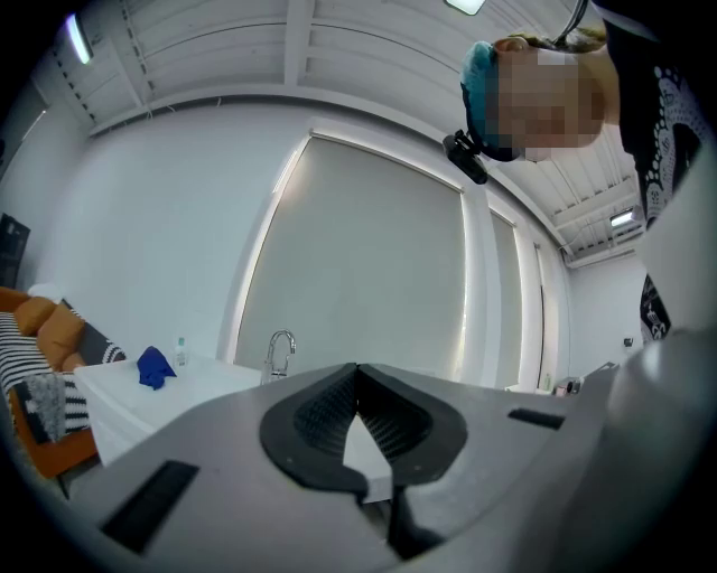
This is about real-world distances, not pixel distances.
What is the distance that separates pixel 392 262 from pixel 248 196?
0.990m

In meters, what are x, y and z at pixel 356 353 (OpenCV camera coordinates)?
(0.003, 0.421, 0.959)

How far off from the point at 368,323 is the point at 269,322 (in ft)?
1.875

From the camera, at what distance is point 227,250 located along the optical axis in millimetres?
712

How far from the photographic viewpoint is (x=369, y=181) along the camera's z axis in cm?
123.9

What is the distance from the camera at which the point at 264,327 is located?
84.8 cm

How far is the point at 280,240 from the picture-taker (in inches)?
38.14

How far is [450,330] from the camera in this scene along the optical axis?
1192mm

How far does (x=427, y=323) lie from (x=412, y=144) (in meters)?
1.584

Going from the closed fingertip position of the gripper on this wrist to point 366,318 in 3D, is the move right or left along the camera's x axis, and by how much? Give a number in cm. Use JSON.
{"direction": "right", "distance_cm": 5.7}

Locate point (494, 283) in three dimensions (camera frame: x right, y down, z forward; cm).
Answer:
(116.9, 1.1, 119.7)

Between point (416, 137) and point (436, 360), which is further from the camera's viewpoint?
point (416, 137)

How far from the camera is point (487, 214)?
1.387 metres

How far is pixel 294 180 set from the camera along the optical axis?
1076 mm

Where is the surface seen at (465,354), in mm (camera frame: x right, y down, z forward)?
(878, 580, 1163)

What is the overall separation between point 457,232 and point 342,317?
131.3 centimetres

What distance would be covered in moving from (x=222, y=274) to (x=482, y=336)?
1716mm

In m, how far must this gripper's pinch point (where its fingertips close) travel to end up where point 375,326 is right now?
0.948

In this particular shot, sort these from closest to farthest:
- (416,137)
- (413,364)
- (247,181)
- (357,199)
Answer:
1. (247,181)
2. (413,364)
3. (357,199)
4. (416,137)

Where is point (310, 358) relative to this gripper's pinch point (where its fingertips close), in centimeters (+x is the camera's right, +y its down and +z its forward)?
(-26.1, 37.4, 77.1)

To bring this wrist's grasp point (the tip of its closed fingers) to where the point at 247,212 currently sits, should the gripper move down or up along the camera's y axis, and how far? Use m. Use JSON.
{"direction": "up", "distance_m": 0.432}

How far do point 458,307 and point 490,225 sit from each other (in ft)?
2.950

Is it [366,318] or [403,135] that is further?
[403,135]

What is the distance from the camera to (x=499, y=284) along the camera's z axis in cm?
121.2

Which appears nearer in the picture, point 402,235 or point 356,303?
point 356,303

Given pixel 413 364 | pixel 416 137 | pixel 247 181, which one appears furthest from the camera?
pixel 416 137

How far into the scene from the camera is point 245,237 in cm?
75.0
